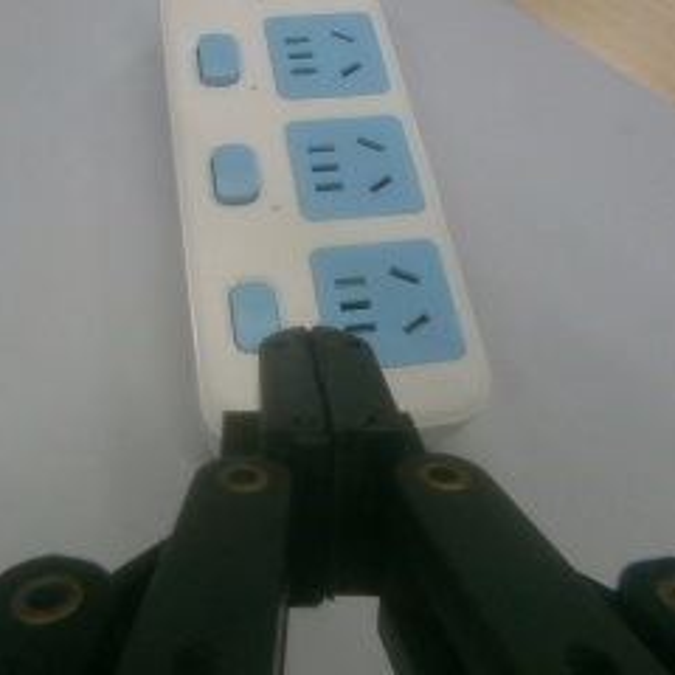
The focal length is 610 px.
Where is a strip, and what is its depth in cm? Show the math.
Position in the image: (265, 234)
Edges: (180, 225), (440, 198)
Size in the image = √((440 - 180)² + (225 - 198)²) = 261 px
Actual size ≈ 7.2 cm
Depth = focal length × actual size / size in the image = 610 × 7.2 / 261 = 16.8 cm
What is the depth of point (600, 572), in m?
0.16
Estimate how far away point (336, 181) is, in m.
0.17
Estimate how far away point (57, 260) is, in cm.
18.7
